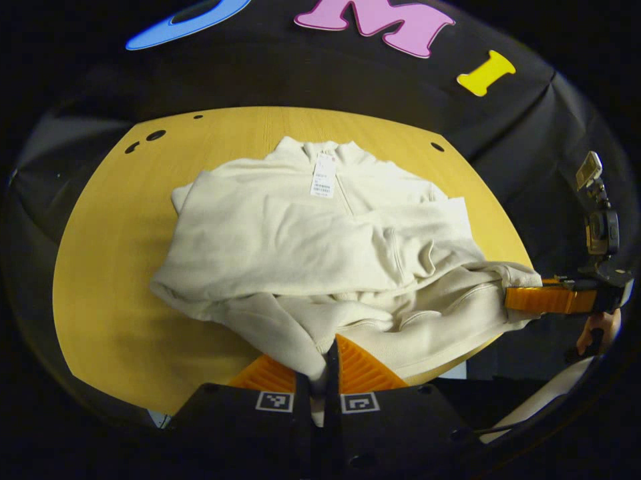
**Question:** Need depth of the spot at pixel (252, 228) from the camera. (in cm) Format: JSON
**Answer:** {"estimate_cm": 26.3}

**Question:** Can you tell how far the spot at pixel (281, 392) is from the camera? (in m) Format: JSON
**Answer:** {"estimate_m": 0.069}

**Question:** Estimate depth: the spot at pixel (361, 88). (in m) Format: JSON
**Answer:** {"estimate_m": 0.441}

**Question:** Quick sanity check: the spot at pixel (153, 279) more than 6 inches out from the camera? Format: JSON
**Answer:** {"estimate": true}

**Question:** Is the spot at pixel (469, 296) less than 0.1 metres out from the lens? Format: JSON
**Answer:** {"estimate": false}

